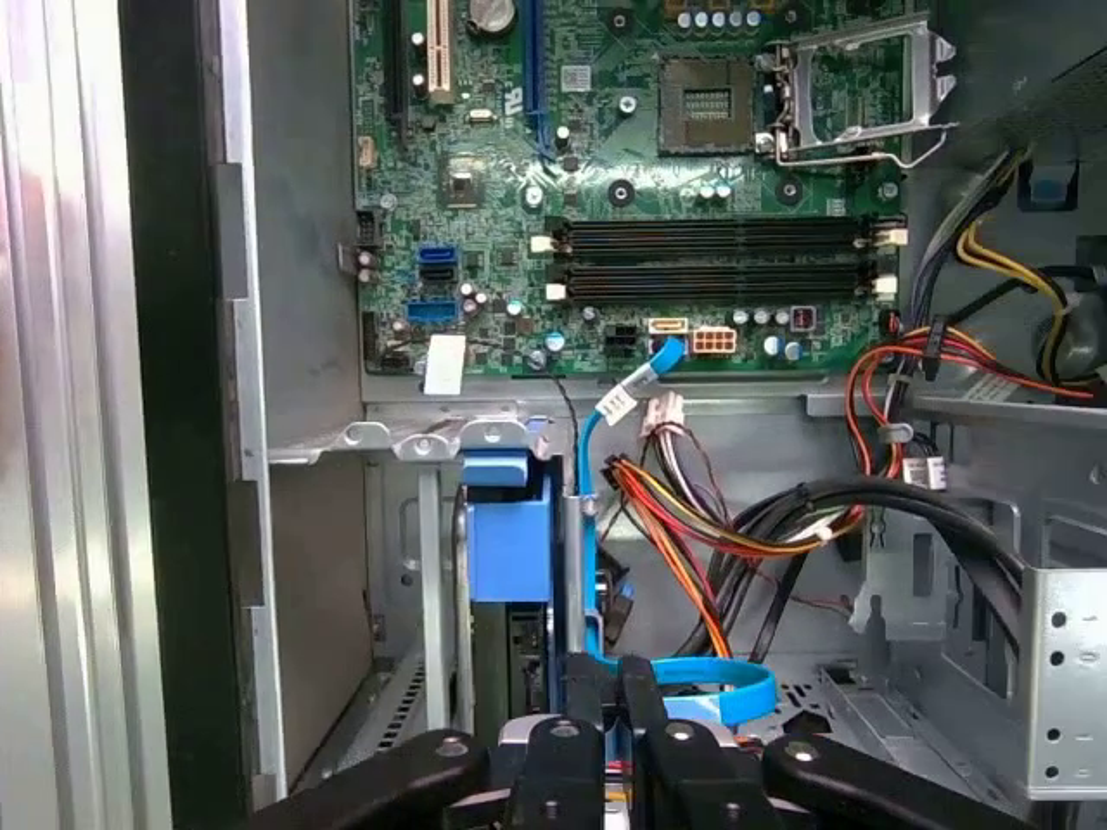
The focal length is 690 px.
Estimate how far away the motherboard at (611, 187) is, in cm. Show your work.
Physical size ≈ 24.5 cm
Endpoints: (355, 187), (902, 187)
Size in pixels = 902 - 355 = 547 px
Distance from the camera = focal length × physical size / size in pixels = 690 × 24.5 / 547 = 30.9 cm
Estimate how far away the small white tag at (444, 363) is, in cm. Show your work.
Physical size ≈ 2.4 cm
Endpoints: (441, 395), (448, 336)
Size in pixels = √((448 - 441)² + (395 - 336)²) = 59 px
Distance from the camera = focal length × physical size / size in pixels = 690 × 2.4 / 59 = 28.1 cm
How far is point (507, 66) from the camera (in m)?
0.30
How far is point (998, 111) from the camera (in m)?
0.25
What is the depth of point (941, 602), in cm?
27.4
